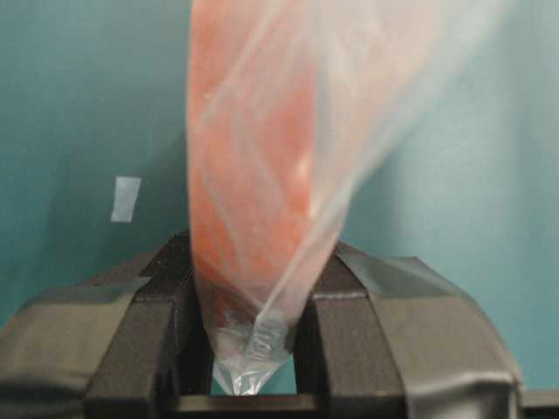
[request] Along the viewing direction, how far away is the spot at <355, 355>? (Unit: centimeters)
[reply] I'd estimate 7.0 centimeters.
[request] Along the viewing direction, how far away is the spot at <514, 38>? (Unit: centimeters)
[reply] I'd estimate 18.3 centimeters.
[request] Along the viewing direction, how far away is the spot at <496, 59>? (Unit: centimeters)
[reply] I'd estimate 18.2 centimeters.
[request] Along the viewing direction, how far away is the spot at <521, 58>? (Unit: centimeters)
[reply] I'd estimate 18.2 centimeters.
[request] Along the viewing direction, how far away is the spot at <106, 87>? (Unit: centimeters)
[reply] I'd estimate 16.9 centimeters.
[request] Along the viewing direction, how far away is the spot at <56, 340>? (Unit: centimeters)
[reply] I'd estimate 7.4 centimeters.
